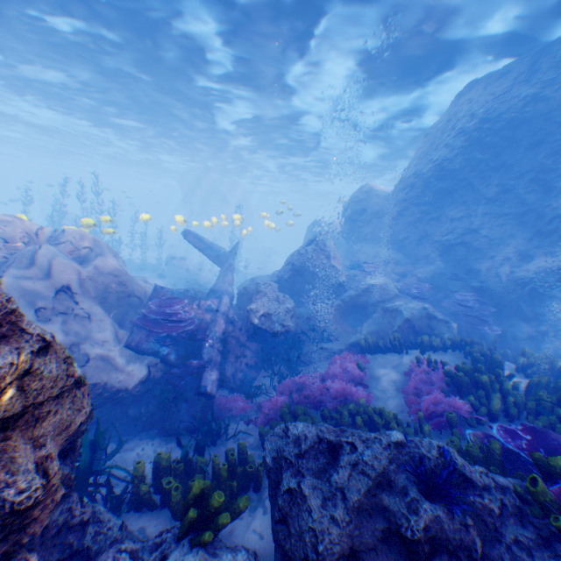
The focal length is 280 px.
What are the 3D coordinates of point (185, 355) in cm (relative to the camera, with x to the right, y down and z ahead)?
(-297, 234, 877)

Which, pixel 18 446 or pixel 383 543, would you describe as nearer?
pixel 18 446

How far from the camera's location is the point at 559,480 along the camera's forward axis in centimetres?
265

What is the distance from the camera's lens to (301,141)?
77.8 feet

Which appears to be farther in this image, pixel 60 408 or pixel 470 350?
pixel 470 350

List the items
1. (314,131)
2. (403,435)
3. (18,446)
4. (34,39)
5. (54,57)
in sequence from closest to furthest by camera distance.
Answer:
(18,446) < (403,435) < (34,39) < (54,57) < (314,131)

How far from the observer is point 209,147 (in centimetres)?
2864

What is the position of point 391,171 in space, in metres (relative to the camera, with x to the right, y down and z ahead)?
(11.74, -11.56, 29.70)

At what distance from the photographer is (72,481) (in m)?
2.94

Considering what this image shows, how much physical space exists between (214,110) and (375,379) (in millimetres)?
19879

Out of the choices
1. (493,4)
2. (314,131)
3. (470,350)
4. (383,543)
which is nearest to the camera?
(383,543)

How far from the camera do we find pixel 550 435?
385 cm

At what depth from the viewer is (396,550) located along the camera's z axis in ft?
9.12

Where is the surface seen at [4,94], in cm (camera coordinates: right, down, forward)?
(-2044, -1381, 2080)

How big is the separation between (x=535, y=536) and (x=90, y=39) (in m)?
20.7

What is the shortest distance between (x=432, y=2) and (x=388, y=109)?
7553 mm

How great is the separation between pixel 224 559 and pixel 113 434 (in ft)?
21.2

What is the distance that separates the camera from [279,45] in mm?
12031

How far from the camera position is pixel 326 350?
1077 centimetres

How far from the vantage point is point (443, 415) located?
5.68 metres

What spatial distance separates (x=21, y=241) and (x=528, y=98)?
18.6 m

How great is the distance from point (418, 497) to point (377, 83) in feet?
55.2

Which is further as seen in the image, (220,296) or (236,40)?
(236,40)
